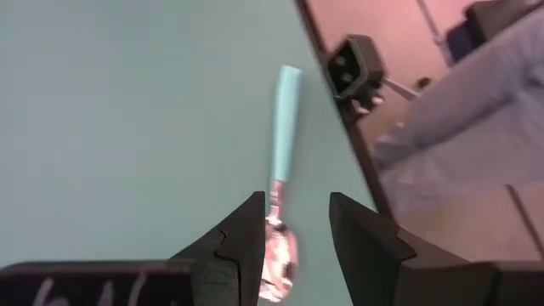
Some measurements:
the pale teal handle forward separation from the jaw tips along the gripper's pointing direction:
0.15 m
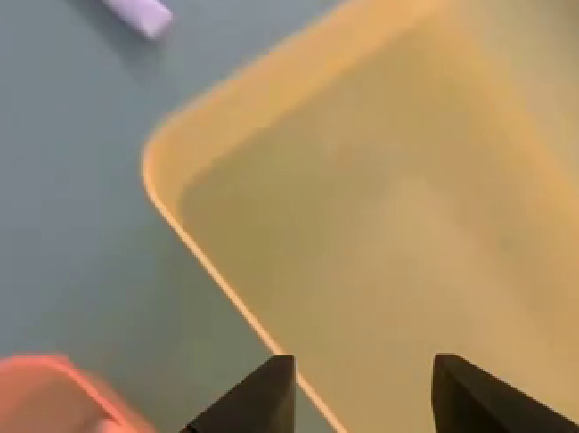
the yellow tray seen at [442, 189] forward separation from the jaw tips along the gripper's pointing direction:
0.17 m
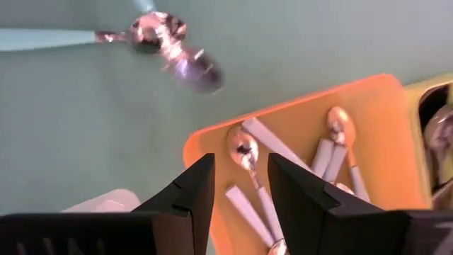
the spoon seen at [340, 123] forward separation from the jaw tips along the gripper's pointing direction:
0.14 m
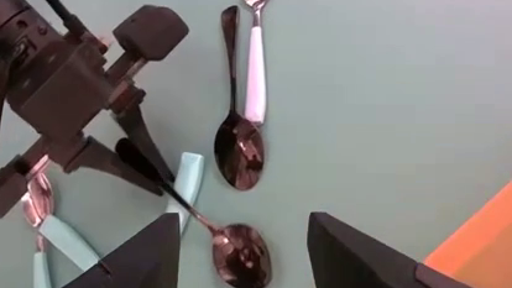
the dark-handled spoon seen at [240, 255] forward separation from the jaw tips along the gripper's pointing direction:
0.14 m
